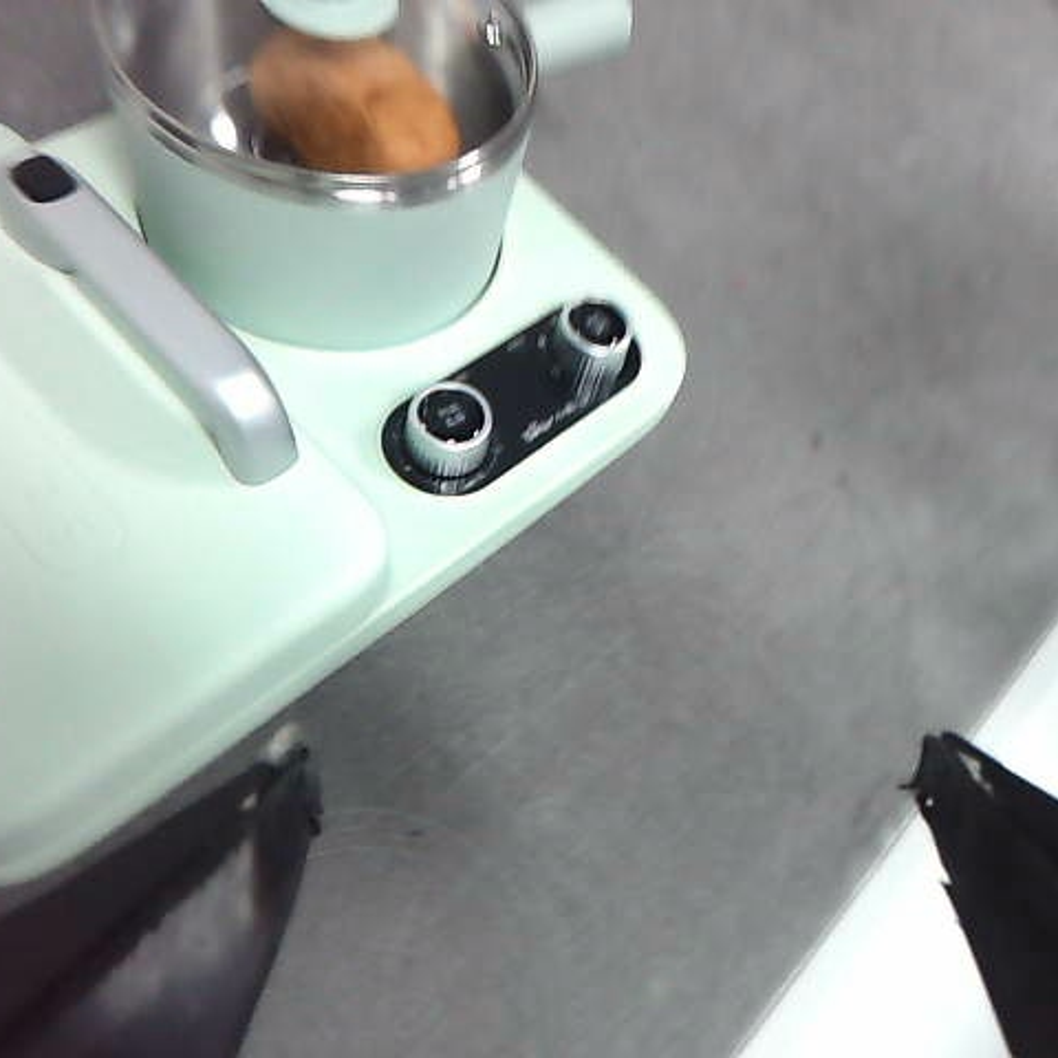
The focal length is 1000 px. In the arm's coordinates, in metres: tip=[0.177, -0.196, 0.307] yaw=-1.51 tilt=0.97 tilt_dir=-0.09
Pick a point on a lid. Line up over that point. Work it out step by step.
Lid: pixel (276, 93)
Where the gripper would land: below the picture
Gap right in the picture: about -0.108 m
Gap up in the picture: about 0.315 m
Picture right, in the arm's axes = (cos(yaw), sin(yaw)) = (cos(-1.51), sin(-1.51)) = (0.061, -0.998)
Picture up, in the arm's axes = (-sin(yaw), cos(yaw)) = (0.998, 0.061)
Move = gap right * picture right + gap up * picture up = -0.108 * (0.061, -0.998) + 0.315 * (0.998, 0.061) = (0.308, 0.127) m
Target = tip + move = (0.177, -0.196) + (0.308, 0.127) = (0.485, -0.069) m
Length of the move = sqrt(0.308^2 + 0.127^2) = 0.333 m
Lined up to begin with (within 0.02 m)? 0.333 >= 0.02, so no
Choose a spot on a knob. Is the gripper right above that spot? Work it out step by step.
Knob: pixel (452, 417)
Where the gripper would land: below the picture
Gap right in the picture: about -0.027 m
Gap up in the picture: about 0.213 m
Picture right, in the arm's axes = (cos(yaw), sin(yaw)) = (cos(-1.51), sin(-1.51)) = (0.061, -0.998)
Picture up, in the arm's axes = (-sin(yaw), cos(yaw)) = (0.998, 0.061)
Move = gap right * picture right + gap up * picture up = -0.027 * (0.061, -0.998) + 0.213 * (0.998, 0.061) = (0.211, 0.040) m
Target = tip + move = (0.177, -0.196) + (0.211, 0.040) = (0.388, -0.156) m
Length of the move = sqrt(0.211^2 + 0.040^2) = 0.215 m
Lined up (within 0.02 m)? 0.215 >= 0.02, so no
